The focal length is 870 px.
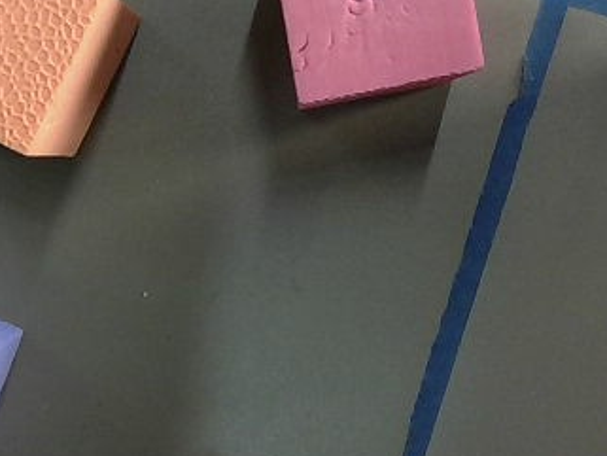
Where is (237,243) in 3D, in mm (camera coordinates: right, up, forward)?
(-26, -6, 341)

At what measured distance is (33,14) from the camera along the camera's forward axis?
0.274 metres

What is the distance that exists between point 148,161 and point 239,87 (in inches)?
1.79

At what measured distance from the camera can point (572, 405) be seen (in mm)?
347

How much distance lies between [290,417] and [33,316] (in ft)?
0.358

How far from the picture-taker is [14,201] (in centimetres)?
33.9

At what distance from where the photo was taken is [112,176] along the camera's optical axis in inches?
13.31

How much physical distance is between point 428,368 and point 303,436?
5.6cm

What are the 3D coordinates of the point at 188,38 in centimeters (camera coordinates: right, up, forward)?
(-4.4, 7.3, 33.3)

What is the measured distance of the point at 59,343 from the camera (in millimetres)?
344

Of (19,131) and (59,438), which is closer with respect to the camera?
(19,131)

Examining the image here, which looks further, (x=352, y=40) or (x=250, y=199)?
(x=250, y=199)

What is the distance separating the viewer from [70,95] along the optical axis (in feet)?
0.955

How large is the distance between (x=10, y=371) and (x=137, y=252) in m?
0.070

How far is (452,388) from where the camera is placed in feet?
1.137

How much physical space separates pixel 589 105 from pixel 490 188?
0.158 ft

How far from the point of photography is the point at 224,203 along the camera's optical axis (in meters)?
0.339

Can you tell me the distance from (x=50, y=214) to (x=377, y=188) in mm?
128

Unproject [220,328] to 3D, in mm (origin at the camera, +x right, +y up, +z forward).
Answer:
(-33, -39, 344)

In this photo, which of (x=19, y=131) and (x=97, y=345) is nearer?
(x=19, y=131)

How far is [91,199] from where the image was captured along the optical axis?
0.339 meters
